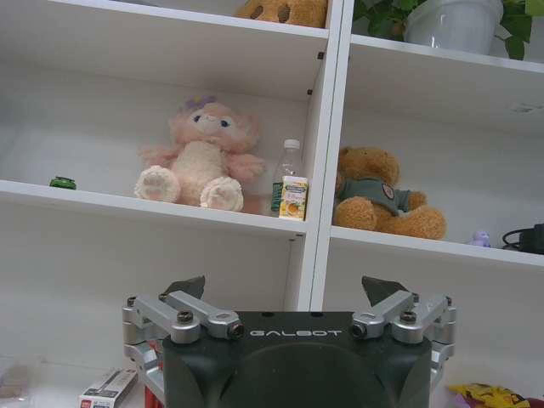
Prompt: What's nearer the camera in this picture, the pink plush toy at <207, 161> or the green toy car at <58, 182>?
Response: The green toy car

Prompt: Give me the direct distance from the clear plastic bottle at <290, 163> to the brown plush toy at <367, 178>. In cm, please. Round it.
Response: 16 cm

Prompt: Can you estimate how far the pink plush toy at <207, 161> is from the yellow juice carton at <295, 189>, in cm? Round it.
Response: 19 cm

